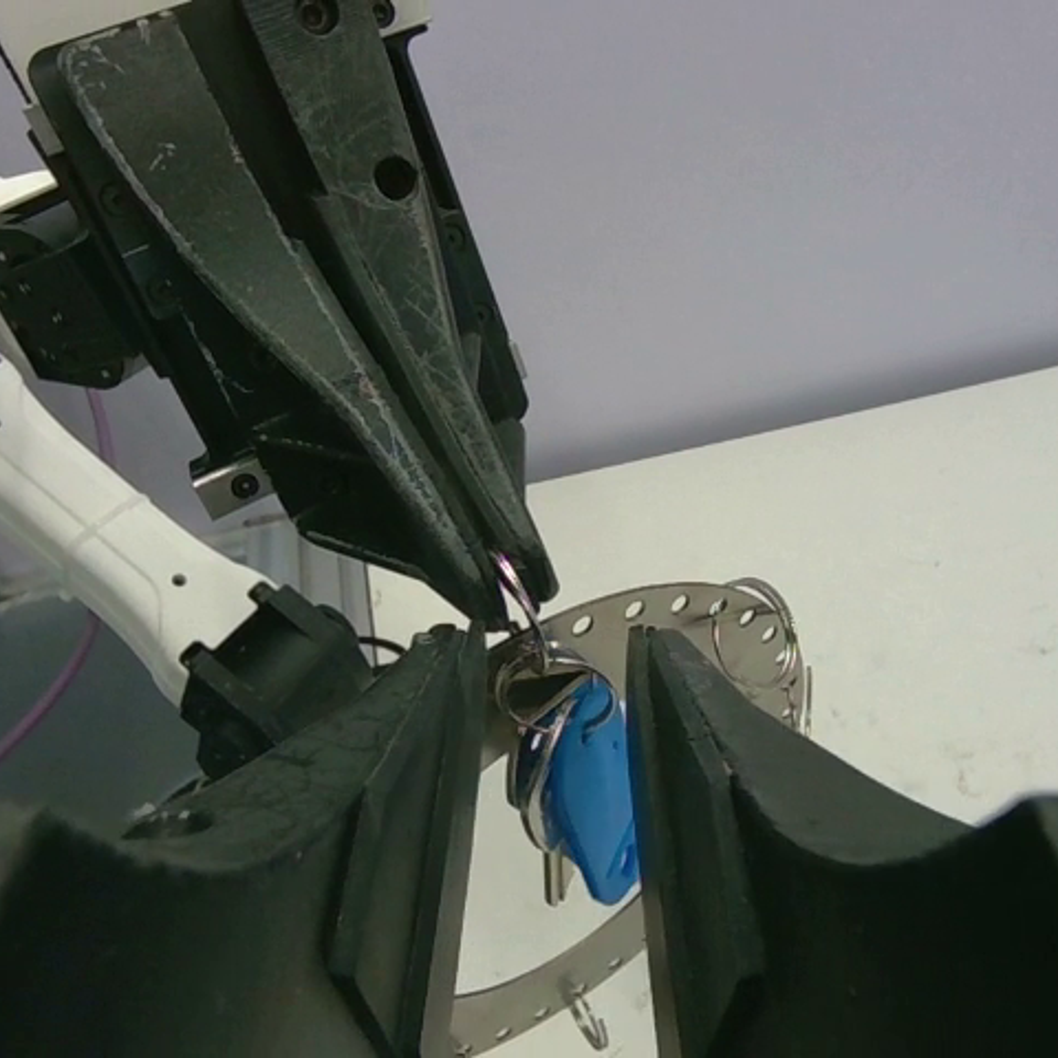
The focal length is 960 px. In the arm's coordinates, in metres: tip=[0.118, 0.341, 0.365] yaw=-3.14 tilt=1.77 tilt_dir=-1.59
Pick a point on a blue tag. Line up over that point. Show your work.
Blue tag: at (589, 770)
Going straight down, the gripper lands at: (558, 677)
Offset right in the image ≈ 0.005 m
Offset up in the image ≈ -0.012 m
Image right, in the arm's axes = (cos(yaw), sin(yaw)) = (cos(-3.14), sin(-3.14)) = (-1.000, -0.002)
Image up, in the arm's axes = (-sin(yaw), cos(yaw)) = (0.002, -1.000)
Move = offset right × image right + offset up × image up = 0.005 × (-1.000, -0.002) + (-0.012) × (0.002, -1.000) = (-0.005, 0.012) m
Goal = tip + move = (0.118, 0.341) + (-0.005, 0.012) = (0.113, 0.353) m
Distance to move = √((-0.005)² + 0.012²) = 0.013 m
Lined up before the move (within 0.02 m)? 0.013 < 0.02, so yes
